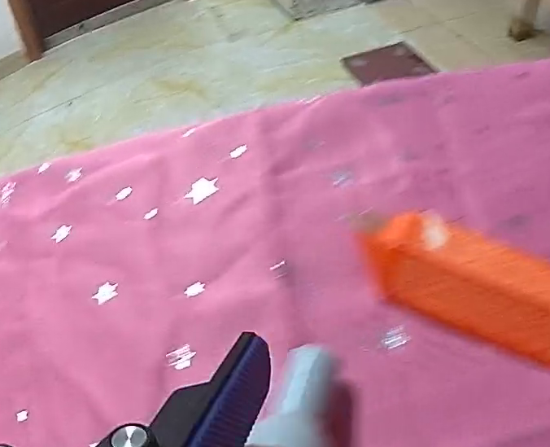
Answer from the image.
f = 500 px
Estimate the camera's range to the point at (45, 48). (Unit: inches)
86.8

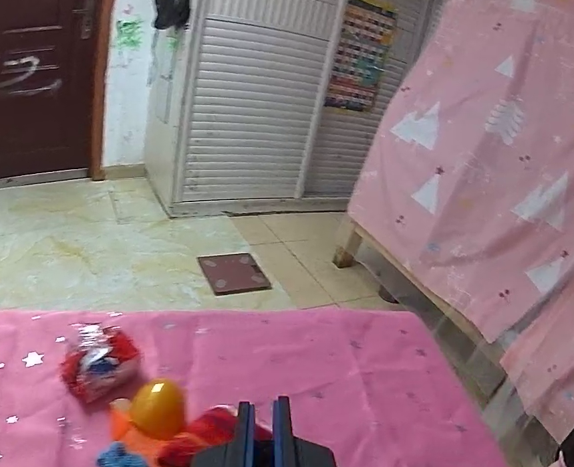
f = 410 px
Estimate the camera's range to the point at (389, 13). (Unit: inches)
82.6

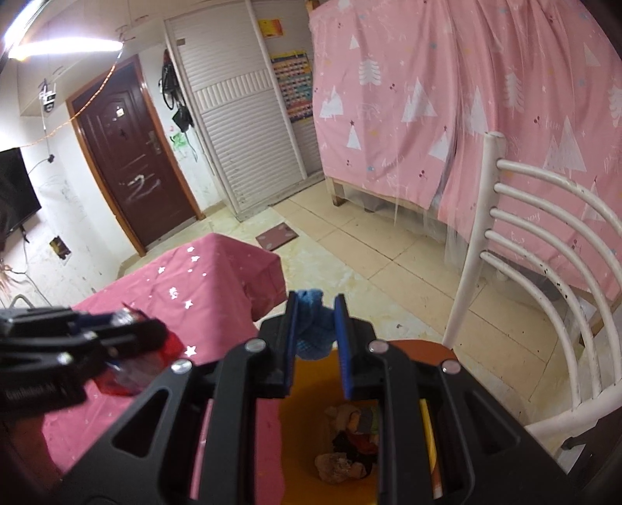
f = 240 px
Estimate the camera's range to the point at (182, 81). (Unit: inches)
51.1

